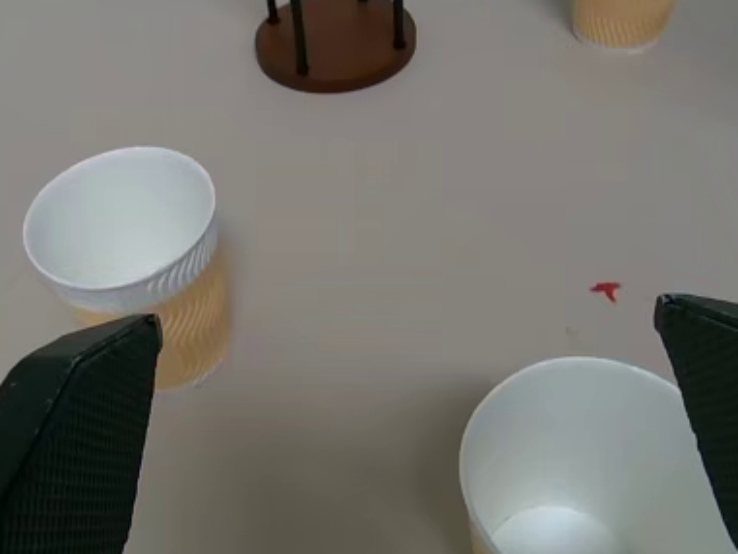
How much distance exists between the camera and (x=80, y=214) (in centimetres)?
27.9

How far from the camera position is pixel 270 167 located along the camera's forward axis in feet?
1.315

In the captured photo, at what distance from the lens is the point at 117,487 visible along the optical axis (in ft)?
0.280

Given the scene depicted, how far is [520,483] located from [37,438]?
0.215 meters

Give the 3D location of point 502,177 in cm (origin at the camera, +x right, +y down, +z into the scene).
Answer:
(6.7, -5.1, 38.8)

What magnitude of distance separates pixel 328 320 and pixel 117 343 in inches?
9.86

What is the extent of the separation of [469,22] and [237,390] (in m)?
0.286

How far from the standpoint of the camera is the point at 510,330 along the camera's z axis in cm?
33.1

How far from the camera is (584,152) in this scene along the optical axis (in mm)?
399

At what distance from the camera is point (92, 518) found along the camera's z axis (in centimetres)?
7.7

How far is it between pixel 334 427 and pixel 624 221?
0.557ft

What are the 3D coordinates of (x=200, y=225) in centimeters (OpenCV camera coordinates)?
(-6.2, -1.9, 27.6)

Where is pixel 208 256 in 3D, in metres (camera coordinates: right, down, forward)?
(-0.056, -0.007, 0.265)

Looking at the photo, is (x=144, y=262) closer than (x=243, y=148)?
Yes

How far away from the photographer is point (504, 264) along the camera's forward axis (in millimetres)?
352

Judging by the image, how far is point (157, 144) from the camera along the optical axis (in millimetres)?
415

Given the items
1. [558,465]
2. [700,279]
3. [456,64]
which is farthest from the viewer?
[456,64]

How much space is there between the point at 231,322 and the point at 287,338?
0.027m

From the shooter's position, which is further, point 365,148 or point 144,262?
point 365,148

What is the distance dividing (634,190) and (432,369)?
0.470 ft

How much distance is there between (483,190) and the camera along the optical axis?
38.3 centimetres

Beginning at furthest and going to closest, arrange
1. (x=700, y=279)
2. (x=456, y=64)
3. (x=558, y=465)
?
(x=456, y=64) → (x=700, y=279) → (x=558, y=465)

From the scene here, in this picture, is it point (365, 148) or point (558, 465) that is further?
point (365, 148)
